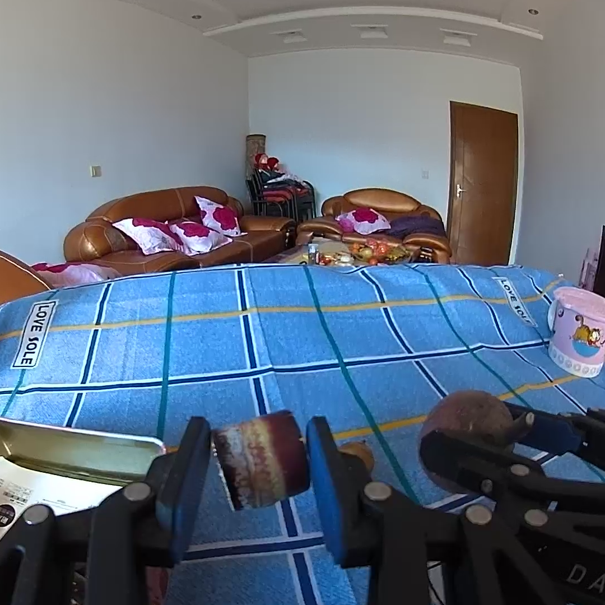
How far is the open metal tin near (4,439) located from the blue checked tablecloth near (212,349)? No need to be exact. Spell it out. twenty centimetres
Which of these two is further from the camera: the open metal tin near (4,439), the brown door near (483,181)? the brown door
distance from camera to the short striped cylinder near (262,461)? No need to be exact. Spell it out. eleven centimetres
